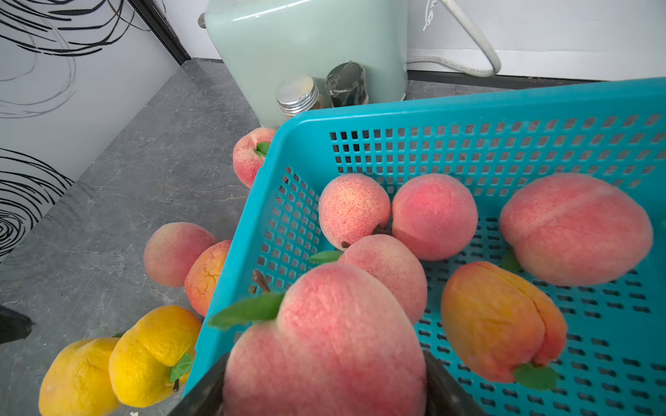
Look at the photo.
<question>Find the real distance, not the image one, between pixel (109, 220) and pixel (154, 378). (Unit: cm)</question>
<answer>33.2cm</answer>
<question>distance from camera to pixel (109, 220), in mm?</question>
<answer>410mm</answer>
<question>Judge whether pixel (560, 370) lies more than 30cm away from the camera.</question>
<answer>no</answer>
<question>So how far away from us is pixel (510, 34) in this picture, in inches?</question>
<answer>12.0in</answer>
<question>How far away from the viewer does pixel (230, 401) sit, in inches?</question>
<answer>2.8in</answer>
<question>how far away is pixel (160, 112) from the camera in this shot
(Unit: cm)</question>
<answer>52.9cm</answer>
